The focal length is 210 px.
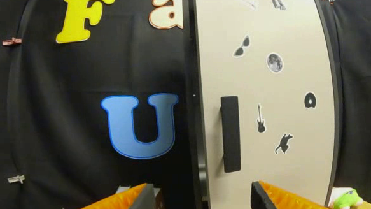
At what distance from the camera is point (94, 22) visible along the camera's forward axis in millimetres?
825

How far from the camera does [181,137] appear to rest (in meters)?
0.88

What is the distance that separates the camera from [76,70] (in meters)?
0.81

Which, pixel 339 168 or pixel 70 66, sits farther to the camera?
pixel 339 168

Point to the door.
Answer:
[266, 112]

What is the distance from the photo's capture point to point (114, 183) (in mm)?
834

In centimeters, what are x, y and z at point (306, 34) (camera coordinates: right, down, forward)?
(29.6, -19.2, 40.9)

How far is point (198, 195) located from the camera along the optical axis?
451 mm

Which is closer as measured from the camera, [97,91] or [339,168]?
[97,91]

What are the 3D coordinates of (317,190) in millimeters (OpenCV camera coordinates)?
(341, 271, 414)

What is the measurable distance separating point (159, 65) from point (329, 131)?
722 millimetres

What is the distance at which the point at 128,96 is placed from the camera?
0.86 m

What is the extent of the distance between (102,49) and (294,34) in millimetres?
778

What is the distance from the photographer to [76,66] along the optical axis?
80.8cm

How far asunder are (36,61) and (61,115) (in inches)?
12.26

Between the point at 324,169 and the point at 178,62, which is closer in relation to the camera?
the point at 324,169

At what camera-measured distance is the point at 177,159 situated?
34.50 inches

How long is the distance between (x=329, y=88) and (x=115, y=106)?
794 mm

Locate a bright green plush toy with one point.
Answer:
(345,201)
